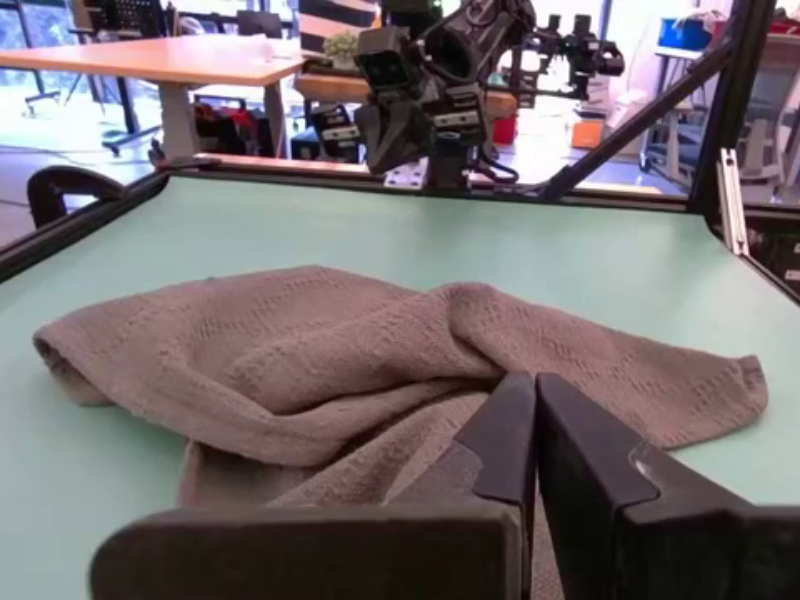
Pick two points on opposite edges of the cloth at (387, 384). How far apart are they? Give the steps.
Real size ≈ 46.6 cm
Opposite edges: (69, 389), (763, 379)
Size in pixels = √((763 - 69)² + (389 - 379)²) = 694 px
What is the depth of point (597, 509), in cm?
6.6
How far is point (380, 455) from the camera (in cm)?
29.0
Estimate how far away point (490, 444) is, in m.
0.074
